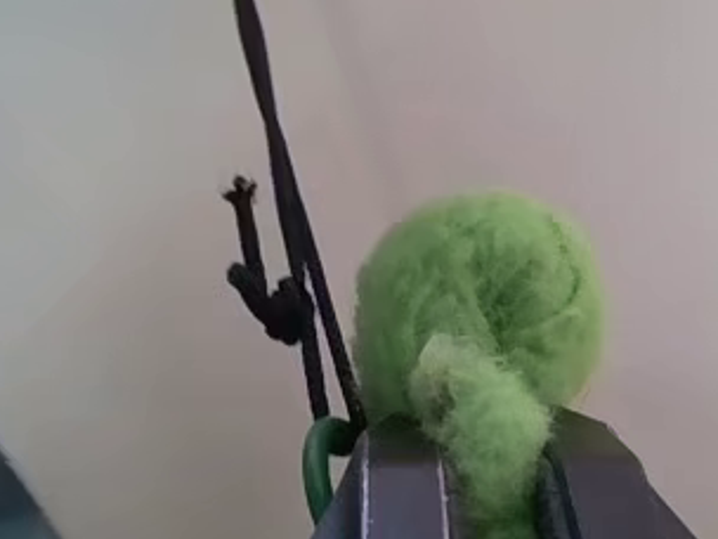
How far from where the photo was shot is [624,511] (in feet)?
0.233

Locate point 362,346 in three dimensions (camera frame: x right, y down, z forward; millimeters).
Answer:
(0, 8, 98)

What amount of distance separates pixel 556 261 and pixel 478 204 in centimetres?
1.0

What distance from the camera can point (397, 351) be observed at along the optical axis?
9.2 cm

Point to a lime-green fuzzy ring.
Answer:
[478,313]

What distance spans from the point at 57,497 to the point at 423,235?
86 mm

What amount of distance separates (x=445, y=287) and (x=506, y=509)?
2.4 cm

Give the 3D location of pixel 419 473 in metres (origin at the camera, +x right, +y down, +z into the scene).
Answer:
(0.005, 0.017, 0.076)

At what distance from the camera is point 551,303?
91 millimetres

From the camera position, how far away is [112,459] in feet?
0.482

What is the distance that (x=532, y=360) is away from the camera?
89mm

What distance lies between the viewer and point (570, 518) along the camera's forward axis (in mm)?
71

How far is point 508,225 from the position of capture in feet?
0.310

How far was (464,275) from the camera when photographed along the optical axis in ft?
0.299
